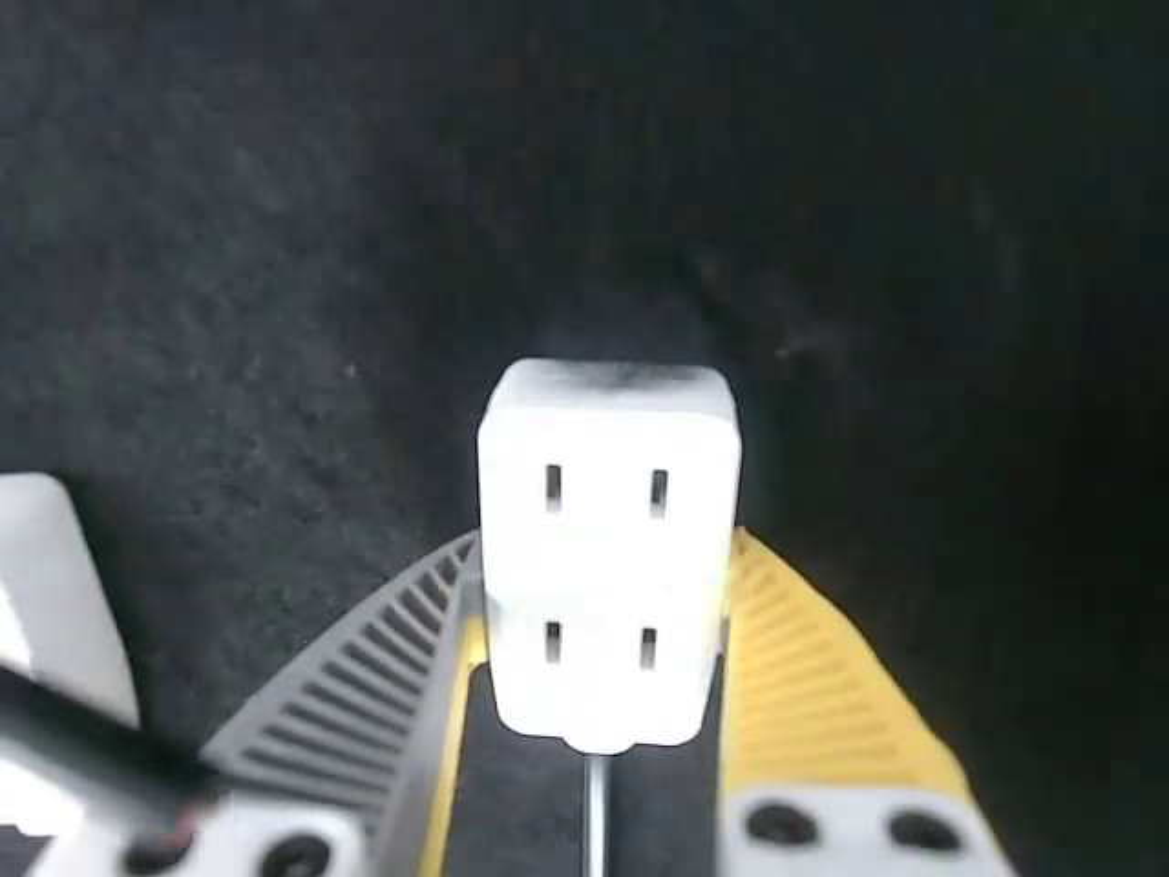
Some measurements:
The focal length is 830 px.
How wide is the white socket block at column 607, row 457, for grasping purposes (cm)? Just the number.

2.9

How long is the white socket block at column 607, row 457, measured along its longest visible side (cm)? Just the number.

5.1

